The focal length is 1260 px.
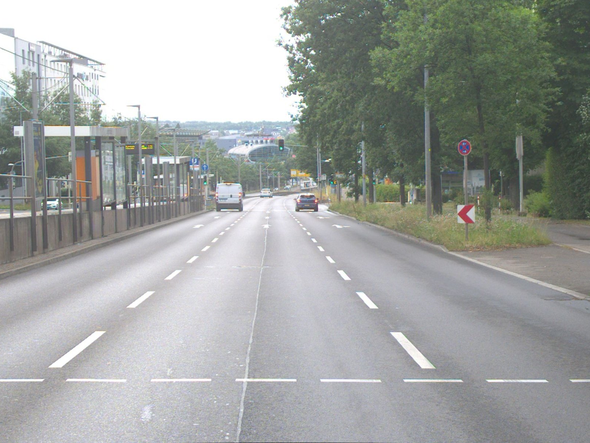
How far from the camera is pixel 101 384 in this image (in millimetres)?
10347

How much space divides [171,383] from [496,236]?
1004 inches

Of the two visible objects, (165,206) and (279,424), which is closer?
(279,424)

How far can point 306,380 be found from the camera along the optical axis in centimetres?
1072

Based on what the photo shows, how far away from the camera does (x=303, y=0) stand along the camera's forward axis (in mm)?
43826

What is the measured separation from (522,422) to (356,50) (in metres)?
38.7

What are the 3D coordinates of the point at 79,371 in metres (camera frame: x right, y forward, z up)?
(-1.91, 11.18, -1.32)

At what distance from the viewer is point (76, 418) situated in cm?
886

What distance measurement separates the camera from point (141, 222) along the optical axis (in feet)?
161

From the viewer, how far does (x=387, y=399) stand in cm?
979

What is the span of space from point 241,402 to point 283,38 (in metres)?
39.1

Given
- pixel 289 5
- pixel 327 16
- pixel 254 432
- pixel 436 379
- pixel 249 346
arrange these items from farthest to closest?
1. pixel 289 5
2. pixel 327 16
3. pixel 249 346
4. pixel 436 379
5. pixel 254 432

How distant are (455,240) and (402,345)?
22.7 metres

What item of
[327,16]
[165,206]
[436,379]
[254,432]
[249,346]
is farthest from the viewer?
[165,206]

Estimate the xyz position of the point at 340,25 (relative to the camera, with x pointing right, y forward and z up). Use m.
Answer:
(1.58, 44.04, 6.77)

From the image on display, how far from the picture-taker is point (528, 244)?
35.0 metres

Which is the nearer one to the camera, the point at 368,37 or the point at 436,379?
the point at 436,379

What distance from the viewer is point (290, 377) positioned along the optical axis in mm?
10860

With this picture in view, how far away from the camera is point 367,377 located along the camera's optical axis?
36.0ft

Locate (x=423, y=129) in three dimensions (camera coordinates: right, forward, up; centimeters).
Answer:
(485, 4762, 346)

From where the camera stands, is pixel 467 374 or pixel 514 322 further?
pixel 514 322

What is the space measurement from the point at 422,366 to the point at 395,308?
5.75 m

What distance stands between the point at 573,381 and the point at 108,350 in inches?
180
